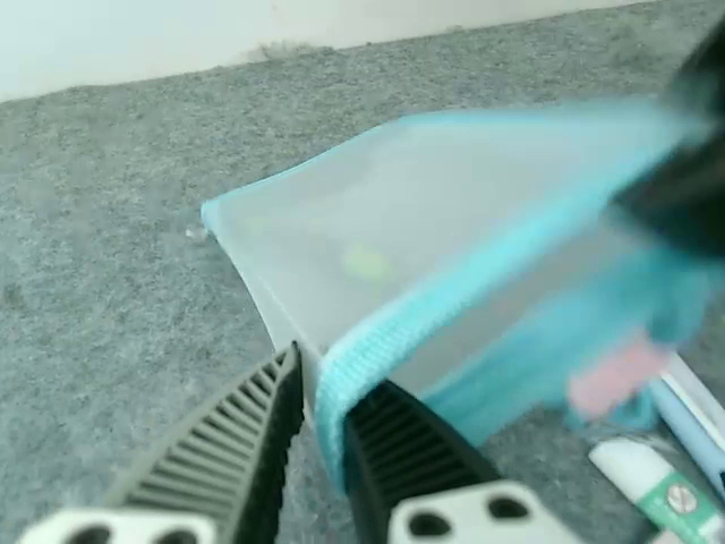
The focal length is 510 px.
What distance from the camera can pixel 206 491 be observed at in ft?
0.26

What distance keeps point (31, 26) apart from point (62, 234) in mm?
172

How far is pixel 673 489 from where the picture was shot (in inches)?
6.77

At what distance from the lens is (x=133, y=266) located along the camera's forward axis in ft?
0.83

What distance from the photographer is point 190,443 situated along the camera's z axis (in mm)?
89

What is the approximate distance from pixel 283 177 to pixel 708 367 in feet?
0.71

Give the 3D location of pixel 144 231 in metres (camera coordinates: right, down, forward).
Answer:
(-0.112, -0.022, 0.265)

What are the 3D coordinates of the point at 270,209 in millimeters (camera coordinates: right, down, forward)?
(-45, -33, 256)

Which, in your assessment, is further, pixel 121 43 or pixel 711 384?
pixel 121 43

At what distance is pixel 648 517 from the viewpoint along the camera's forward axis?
17.3 centimetres

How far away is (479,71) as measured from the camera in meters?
0.33

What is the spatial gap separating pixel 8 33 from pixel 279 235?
0.26 metres

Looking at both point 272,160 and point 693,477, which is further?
point 272,160

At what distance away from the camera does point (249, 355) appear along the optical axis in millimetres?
218

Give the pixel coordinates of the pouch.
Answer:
[453, 228]

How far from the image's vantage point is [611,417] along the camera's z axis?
189 millimetres

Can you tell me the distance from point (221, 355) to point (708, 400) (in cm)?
18.7
